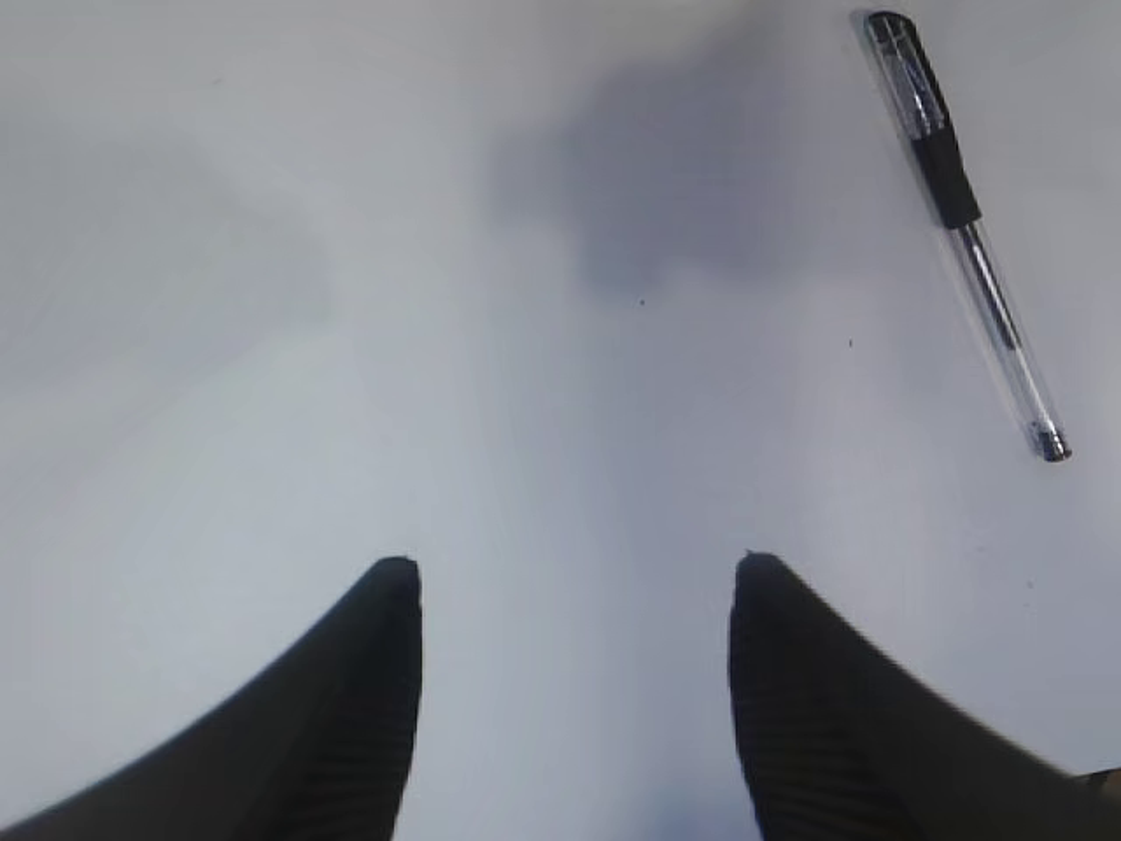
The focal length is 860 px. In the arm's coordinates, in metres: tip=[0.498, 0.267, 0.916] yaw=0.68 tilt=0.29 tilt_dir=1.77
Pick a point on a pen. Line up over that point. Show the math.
Pen: at (920, 106)
Spot straight below the gripper: (507, 443)
Gap right in the image ≈ 0.123 m
Gap up in the image ≈ 0.101 m
Image right, in the arm's axes = (cos(yaw), sin(yaw)) = (cos(0.68), sin(0.68)) = (0.778, 0.629)
Image up, in the arm's axes = (-sin(yaw), cos(yaw)) = (-0.629, 0.778)
Move = gap right * image right + gap up * image up = 0.123 * (0.778, 0.629) + 0.101 * (-0.629, 0.778) = (0.032, 0.156) m
Target = tip + move = (0.498, 0.267) + (0.032, 0.156) = (0.530, 0.423) m
Distance to move = sqrt(0.032^2 + 0.156^2) = 0.159 m
Lined up before the move (within 0.02 m)? 0.159 >= 0.02, so no
